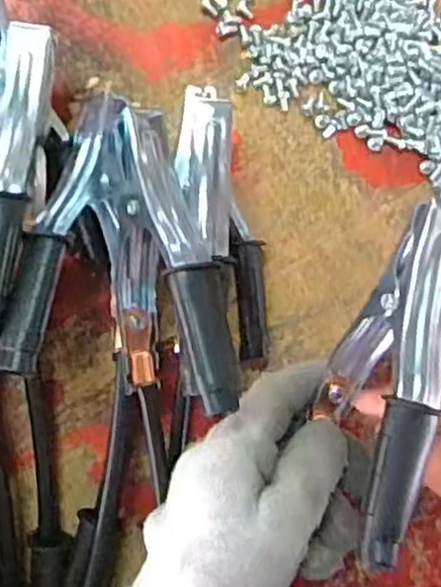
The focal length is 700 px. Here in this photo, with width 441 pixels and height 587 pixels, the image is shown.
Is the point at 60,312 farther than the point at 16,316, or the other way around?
the point at 60,312

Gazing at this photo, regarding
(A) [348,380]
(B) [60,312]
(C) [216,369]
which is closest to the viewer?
(C) [216,369]

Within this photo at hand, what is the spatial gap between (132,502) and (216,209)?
0.563 ft

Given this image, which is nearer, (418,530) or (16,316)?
(16,316)

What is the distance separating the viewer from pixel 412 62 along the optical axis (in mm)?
386

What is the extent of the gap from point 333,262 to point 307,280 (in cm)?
1.8

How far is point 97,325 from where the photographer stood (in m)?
0.383

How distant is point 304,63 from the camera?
1.256 feet

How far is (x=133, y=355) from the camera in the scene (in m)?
0.343

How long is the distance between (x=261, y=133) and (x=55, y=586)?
264 millimetres

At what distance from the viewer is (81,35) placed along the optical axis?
373mm

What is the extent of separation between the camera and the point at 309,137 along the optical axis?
0.390 m

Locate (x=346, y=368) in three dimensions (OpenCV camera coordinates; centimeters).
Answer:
(5.9, 3.5, 33.1)

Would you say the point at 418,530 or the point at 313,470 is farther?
the point at 418,530

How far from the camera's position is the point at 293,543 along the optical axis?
29.9 centimetres

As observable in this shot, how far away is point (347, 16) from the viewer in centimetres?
38.4

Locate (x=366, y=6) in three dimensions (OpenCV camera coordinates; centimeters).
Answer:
(8.1, -16.0, 38.6)

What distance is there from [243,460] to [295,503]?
28 millimetres

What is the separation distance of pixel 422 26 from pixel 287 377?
216 millimetres

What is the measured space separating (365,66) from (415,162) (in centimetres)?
6.0

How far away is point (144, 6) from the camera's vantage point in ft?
1.238

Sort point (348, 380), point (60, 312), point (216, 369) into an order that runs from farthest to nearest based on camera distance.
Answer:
point (60, 312), point (348, 380), point (216, 369)

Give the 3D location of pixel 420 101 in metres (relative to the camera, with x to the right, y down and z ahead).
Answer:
(0.111, -0.107, 0.386)
